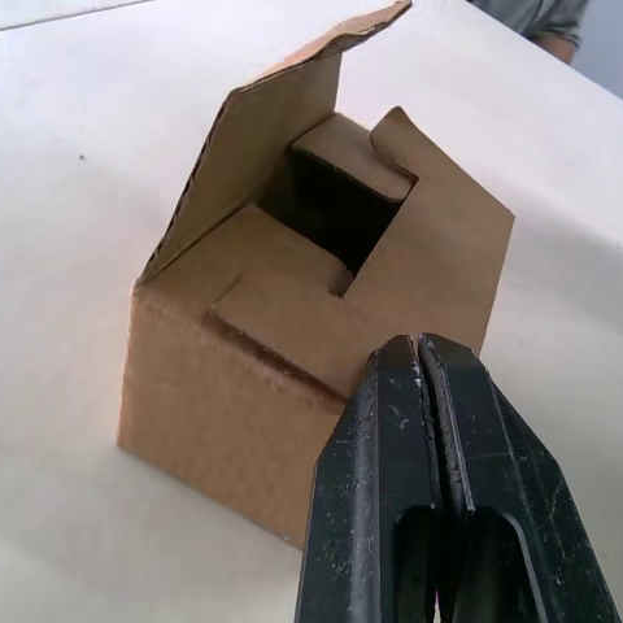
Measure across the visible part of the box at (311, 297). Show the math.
Physical span: about 12.1 cm
Edge pixels: (204, 494), (409, 121)
Apparent span = sqrt((409 - 204)^2 + (494 - 121)^2) = 426 px
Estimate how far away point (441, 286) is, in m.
0.12
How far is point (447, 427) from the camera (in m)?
0.07
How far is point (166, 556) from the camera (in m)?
0.12
